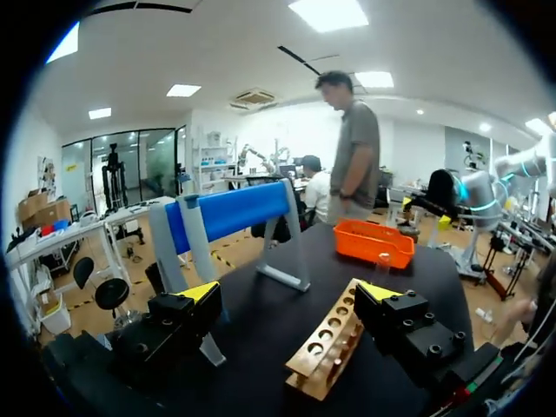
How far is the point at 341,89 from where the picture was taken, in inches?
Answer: 32.2
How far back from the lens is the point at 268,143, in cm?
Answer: 582.9
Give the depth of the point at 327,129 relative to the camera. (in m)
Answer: 5.159
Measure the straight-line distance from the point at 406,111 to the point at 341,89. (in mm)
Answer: 3964
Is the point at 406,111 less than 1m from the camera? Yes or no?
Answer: No.
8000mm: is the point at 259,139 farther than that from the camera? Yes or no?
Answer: No.
